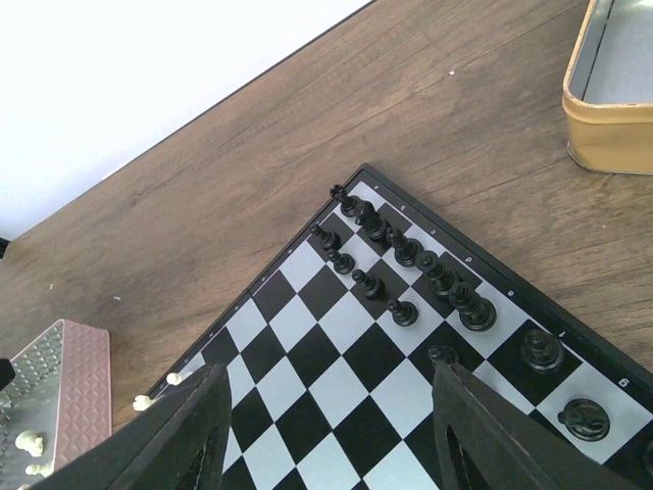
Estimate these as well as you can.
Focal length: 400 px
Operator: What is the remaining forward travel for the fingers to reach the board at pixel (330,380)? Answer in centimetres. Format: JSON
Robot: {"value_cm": 12.3}
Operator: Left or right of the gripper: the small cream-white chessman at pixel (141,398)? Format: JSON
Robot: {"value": "left"}
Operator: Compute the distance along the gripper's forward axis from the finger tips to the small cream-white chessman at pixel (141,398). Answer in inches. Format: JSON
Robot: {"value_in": 5.9}
